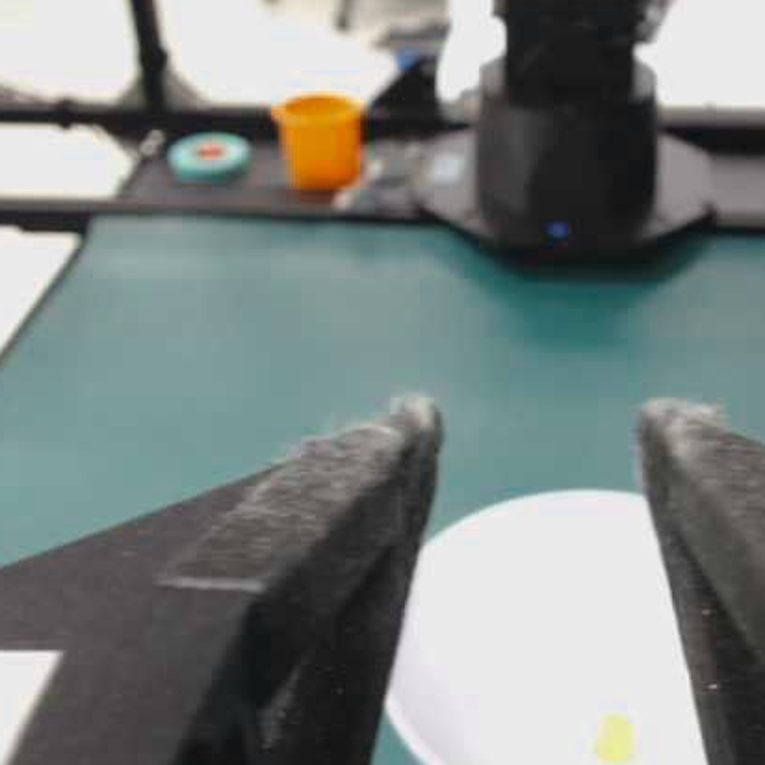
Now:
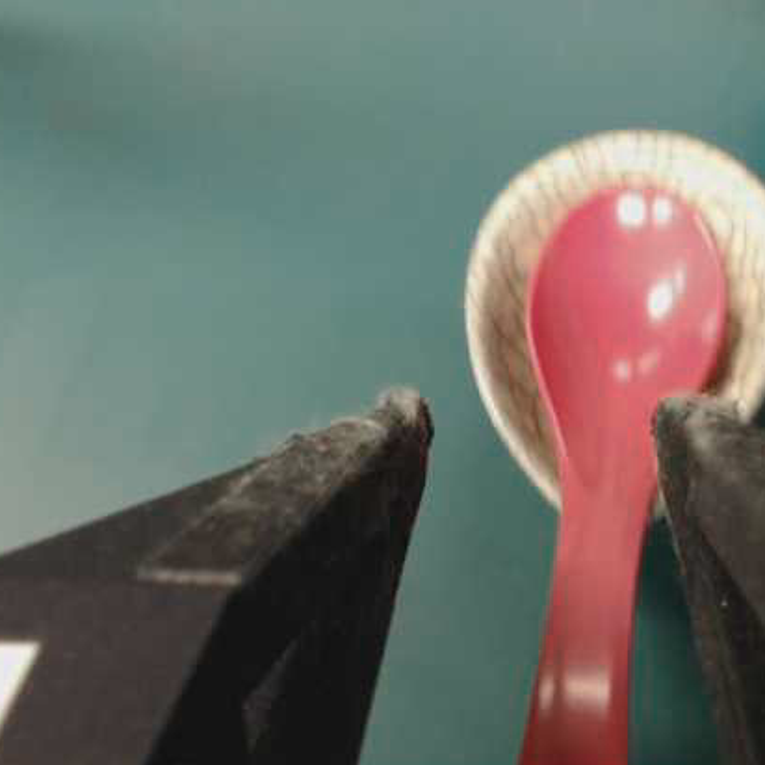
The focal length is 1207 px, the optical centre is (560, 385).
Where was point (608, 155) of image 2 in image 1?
out of view
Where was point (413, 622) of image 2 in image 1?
out of view
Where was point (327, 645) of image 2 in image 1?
on the gripper
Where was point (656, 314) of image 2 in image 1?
out of view
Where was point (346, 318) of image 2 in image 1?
out of view
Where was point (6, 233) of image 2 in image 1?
out of view
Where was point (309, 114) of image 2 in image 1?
out of view
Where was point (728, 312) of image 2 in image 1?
out of view
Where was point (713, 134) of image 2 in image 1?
out of view
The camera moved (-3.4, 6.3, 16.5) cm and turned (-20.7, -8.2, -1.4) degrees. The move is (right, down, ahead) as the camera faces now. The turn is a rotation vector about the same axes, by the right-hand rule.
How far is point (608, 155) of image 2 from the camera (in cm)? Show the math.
Same point in image 1: out of view, so can't triangulate
Estimated depth ~ 23.9 cm
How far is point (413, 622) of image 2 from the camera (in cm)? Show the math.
Same point in image 1: out of view, so can't triangulate
Estimated depth ~ 21.9 cm
